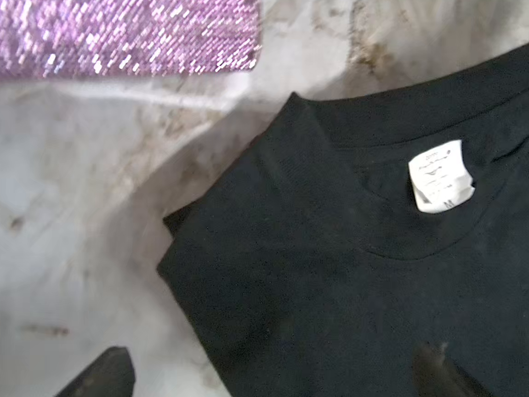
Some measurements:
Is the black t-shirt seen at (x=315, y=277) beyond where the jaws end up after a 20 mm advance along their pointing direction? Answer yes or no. yes
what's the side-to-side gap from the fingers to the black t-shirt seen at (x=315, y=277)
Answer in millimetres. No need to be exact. 17 mm right
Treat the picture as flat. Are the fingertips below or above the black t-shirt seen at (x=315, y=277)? below
